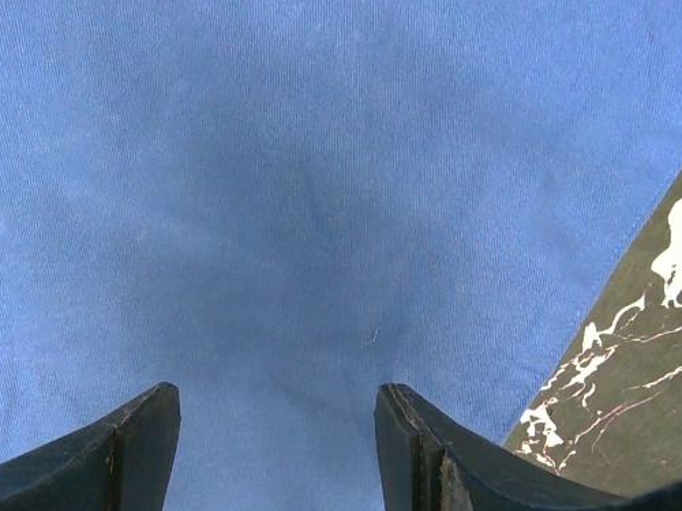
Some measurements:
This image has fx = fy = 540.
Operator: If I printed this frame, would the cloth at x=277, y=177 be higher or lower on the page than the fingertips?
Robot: higher
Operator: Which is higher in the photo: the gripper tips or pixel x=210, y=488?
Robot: the gripper tips
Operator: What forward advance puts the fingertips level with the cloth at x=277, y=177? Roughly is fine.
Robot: 6cm
